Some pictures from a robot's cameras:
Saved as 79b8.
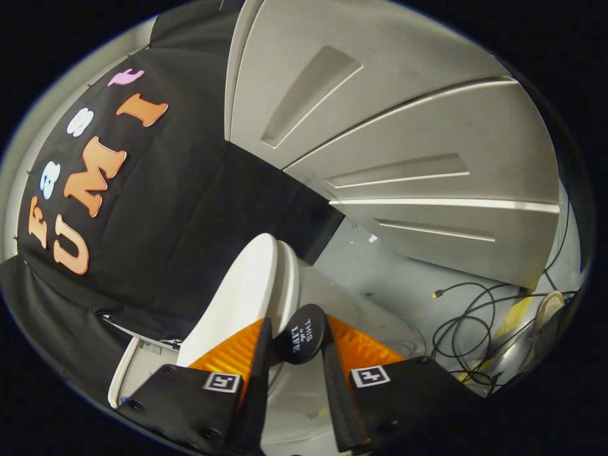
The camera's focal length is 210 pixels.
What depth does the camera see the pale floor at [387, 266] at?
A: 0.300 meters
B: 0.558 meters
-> B
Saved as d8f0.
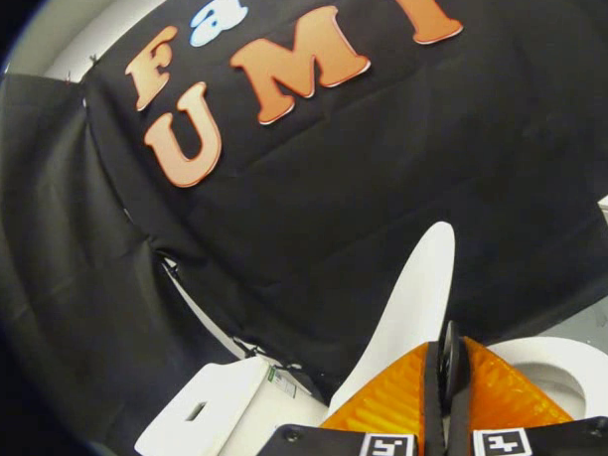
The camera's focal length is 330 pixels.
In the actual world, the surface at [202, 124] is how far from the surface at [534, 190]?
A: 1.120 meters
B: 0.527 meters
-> A
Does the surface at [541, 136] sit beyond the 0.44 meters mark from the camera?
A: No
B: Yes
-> B
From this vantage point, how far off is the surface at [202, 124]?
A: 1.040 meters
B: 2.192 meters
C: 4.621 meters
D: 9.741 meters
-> A
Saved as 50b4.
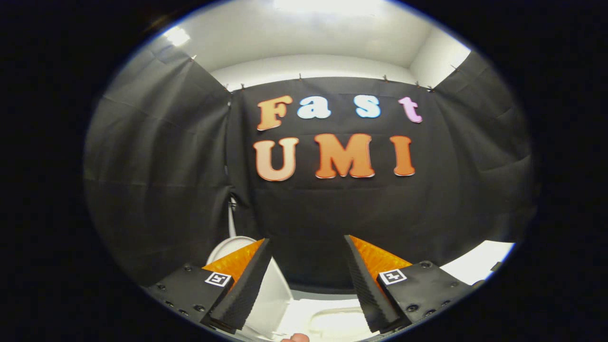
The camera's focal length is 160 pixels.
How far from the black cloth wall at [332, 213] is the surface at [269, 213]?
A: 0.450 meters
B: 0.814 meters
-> A
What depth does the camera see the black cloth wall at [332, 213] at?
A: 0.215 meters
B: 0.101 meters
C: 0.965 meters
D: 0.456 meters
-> C
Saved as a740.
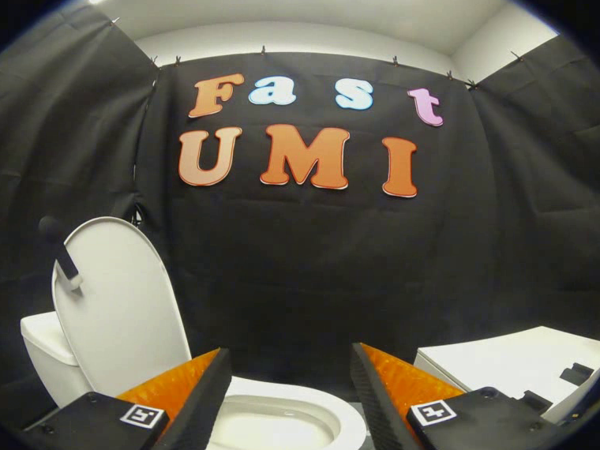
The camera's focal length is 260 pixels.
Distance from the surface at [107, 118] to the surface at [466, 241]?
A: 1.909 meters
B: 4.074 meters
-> A
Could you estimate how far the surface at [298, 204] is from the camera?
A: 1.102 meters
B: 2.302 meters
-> A
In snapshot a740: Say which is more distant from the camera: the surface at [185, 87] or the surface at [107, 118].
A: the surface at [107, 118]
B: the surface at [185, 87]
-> B
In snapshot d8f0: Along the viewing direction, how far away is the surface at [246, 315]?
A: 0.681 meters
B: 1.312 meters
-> B
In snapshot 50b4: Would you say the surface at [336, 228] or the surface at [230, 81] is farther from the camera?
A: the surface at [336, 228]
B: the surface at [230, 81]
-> B
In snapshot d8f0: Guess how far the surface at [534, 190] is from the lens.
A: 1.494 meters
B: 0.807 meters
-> B
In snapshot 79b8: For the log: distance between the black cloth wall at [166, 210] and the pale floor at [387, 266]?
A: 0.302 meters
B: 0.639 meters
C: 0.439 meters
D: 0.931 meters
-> D
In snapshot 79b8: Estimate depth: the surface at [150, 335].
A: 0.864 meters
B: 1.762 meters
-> A
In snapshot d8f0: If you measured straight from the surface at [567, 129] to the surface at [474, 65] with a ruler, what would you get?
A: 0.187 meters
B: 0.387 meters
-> B
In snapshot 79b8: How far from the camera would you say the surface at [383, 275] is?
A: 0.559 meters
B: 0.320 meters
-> A
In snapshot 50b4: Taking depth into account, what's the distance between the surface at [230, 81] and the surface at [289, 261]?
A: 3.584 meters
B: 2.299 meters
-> B
